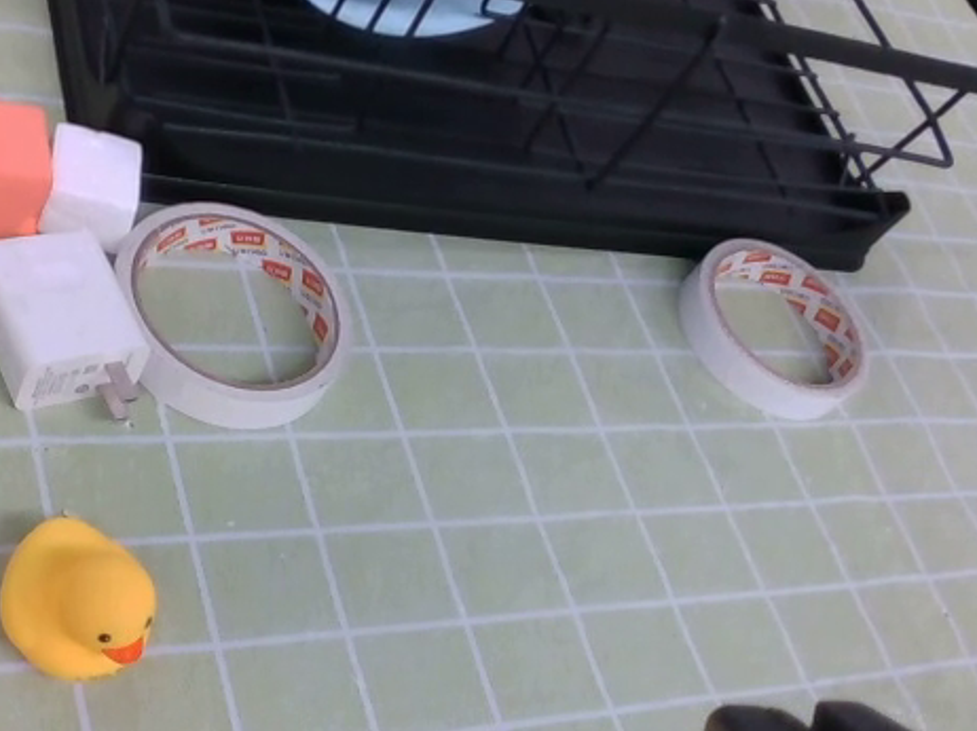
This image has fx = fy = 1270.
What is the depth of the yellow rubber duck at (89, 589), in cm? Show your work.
Actual size ≈ 4.5 cm
Endpoints: (24, 655), (128, 551)
Size in the image = √((128 − 24)² + (655 − 551)²) = 147 px
Depth = focal length × actual size ÷ size in the image = 1270 × 4.5 ÷ 147 = 38.9 cm
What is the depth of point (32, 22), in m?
0.54
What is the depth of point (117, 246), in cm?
47.4
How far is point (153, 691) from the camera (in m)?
0.40
